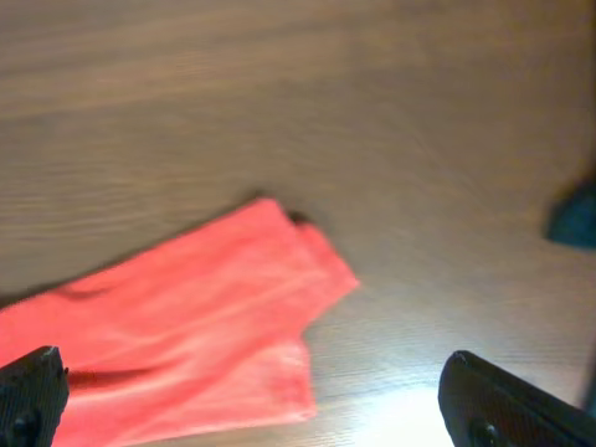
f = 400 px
Q1. Does the red-orange cloth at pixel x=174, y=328 appear on the left or right relative to the tool tip? Use a full sentence.
A1. In this image, the red-orange cloth sits on the gripper's left.

Q2. Along the gripper's pointing direction, how far is the fingertip plane from the red-orange cloth? Measure in millimeters. Use a full sentence.
A2. Only counting the approach direction, the red-orange cloth is forward of the fingertip plane by 187 mm.

